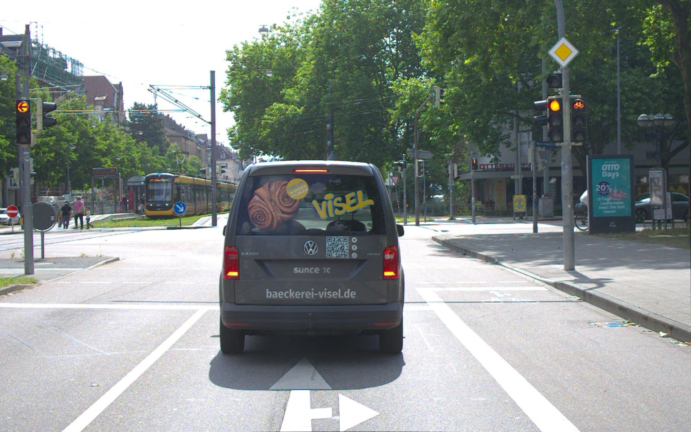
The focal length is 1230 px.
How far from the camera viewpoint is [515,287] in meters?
19.4

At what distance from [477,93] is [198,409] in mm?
68280

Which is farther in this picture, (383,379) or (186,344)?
(186,344)

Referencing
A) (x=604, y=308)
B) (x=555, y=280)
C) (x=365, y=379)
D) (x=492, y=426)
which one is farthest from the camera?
(x=555, y=280)

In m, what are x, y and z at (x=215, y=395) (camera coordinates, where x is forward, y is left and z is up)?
(9.49, 0.98, -1.40)

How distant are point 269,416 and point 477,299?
9.60 metres

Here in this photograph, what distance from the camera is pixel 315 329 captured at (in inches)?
430

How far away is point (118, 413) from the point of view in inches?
336

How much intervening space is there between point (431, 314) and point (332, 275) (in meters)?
4.82

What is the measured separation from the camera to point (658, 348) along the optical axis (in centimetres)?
1237

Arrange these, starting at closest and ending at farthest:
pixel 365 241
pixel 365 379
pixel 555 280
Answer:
1. pixel 365 379
2. pixel 365 241
3. pixel 555 280

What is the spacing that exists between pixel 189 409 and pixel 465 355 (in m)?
3.70

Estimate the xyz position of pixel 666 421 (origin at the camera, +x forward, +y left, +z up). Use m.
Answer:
(8.32, -2.18, -1.40)

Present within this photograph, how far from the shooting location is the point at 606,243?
3151 centimetres

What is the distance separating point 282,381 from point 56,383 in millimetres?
1850

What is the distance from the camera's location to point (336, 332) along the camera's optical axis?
1096 centimetres

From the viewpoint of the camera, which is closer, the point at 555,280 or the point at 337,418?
the point at 337,418

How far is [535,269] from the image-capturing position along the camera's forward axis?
931 inches

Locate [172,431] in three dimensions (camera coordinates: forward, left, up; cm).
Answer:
(794, 110, -140)

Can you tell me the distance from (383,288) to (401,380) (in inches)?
42.5

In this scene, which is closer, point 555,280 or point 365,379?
point 365,379

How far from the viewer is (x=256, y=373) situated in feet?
34.7

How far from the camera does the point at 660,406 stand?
8.98m
